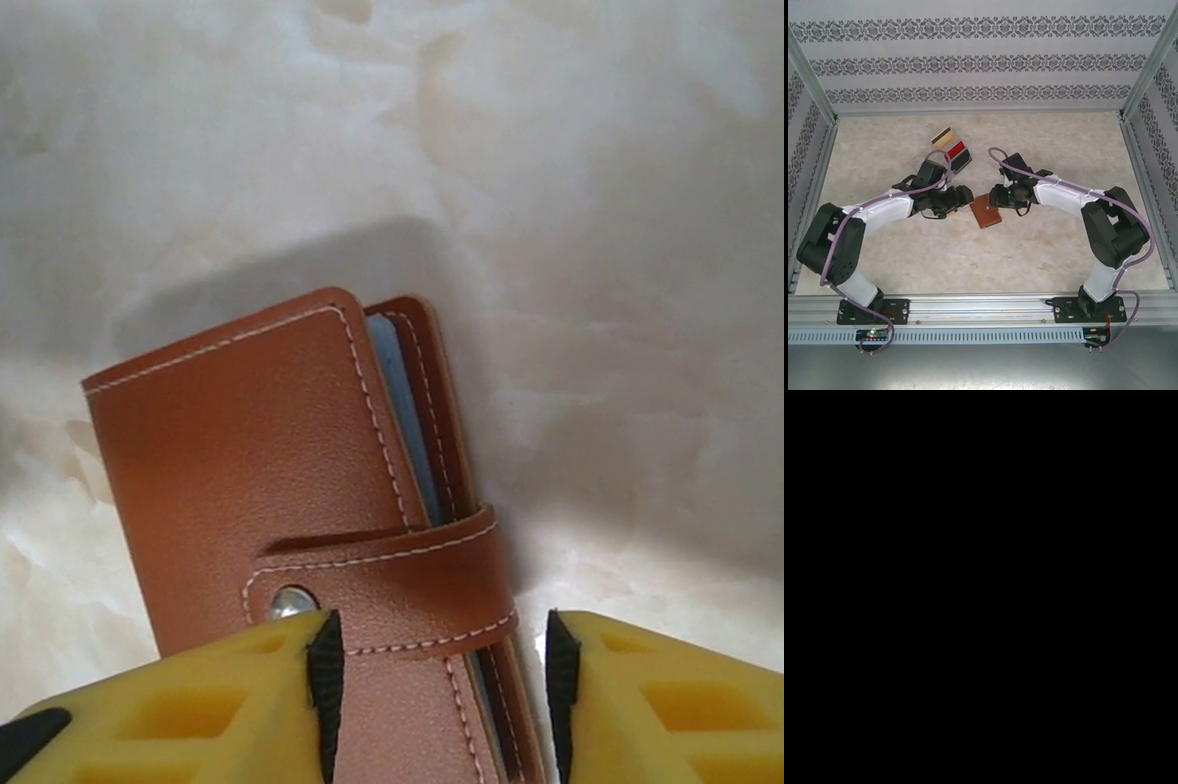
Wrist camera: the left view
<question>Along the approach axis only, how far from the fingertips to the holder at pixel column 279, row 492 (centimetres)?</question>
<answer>2.7 cm.</answer>
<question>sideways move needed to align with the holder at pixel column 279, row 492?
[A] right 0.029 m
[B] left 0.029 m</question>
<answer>[B] left 0.029 m</answer>
